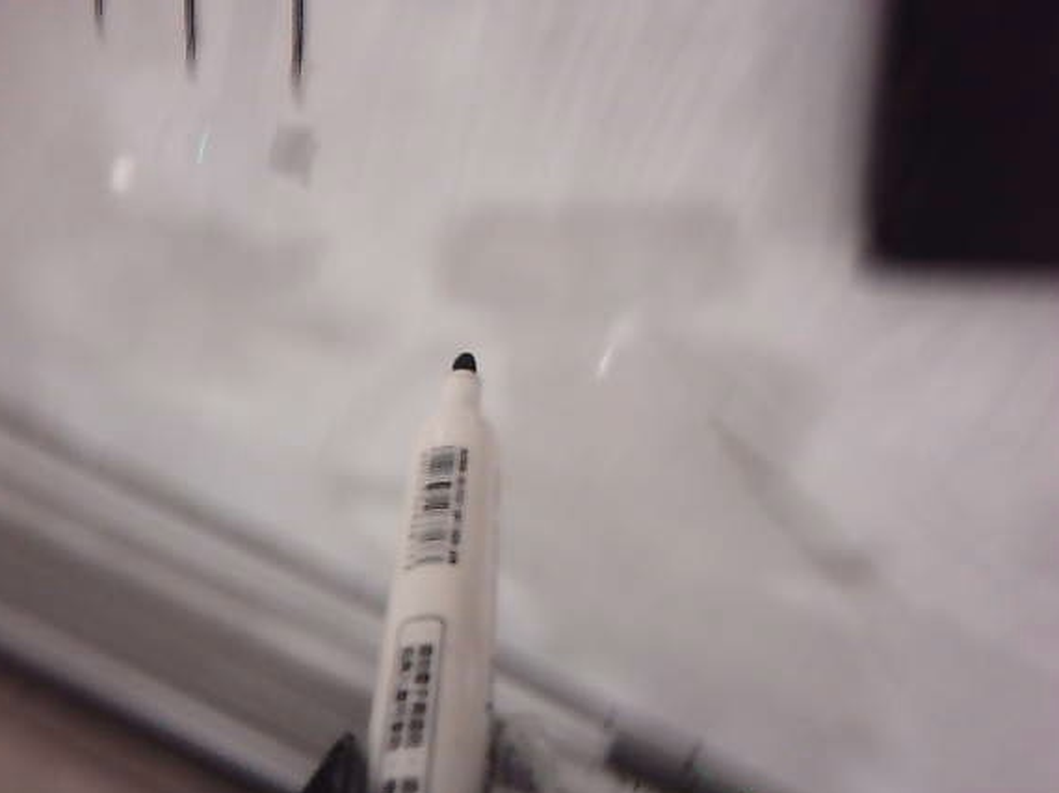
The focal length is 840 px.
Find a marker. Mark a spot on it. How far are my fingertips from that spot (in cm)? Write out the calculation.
Where the fingertips would meet: pixel (416, 771), depth: about 9.6 cm
Marker: pixel (430, 719), depth: about 9.7 cm
Forward = object depth - fingertip depth = 9.7 - 9.6 = 0.1 cm
Right of the fingertips: about 0.1 cm
Down from the fingertips: about -0.5 cm
Total distance = sqrt(forward^2 + right^2 + down^2) = sqrt(0.1^2 + 0.1^2 + (-0.5)^2) = 0.5 cm
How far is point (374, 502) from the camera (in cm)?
33.3
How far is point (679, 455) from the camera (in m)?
0.268
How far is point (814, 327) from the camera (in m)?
0.227
